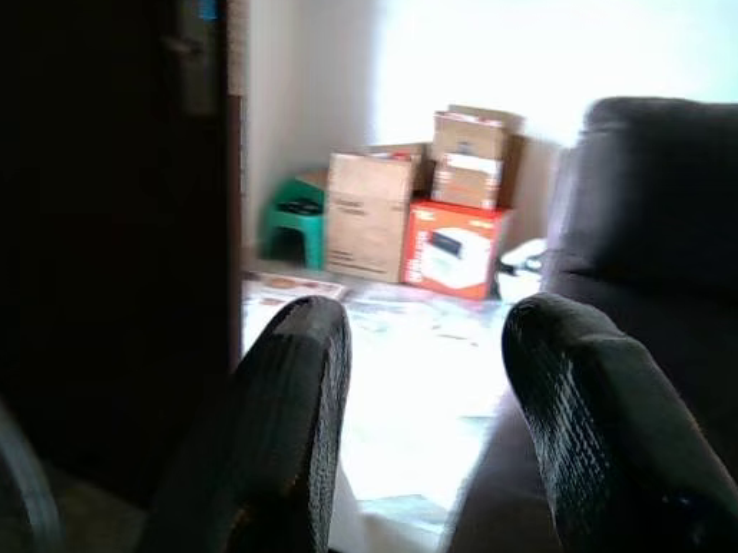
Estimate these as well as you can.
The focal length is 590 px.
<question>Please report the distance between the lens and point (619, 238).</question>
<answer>As far as I can tell, point (619, 238) is 709 mm from the camera.</answer>
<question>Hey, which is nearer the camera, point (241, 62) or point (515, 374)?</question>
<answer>Point (241, 62) and point (515, 374) differ in depth, and the closer of them is point (515, 374).</answer>
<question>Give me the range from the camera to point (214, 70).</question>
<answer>The distance between the lens and point (214, 70) is 872 mm.</answer>
